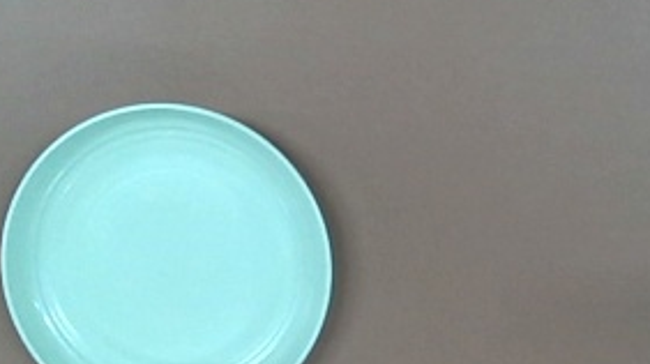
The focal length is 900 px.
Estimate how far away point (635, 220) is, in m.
0.551
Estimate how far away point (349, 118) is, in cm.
54.2
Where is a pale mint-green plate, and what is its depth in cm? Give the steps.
Position in the image: (167, 266)
Opposite edges: (3, 264), (330, 264)
Size in the image = 330 - 3 = 327 px
Real size ≈ 19.8 cm
Distance = focal length · real size / size in the image = 900 · 19.8 / 327 = 54.5 cm
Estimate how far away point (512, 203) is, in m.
0.551
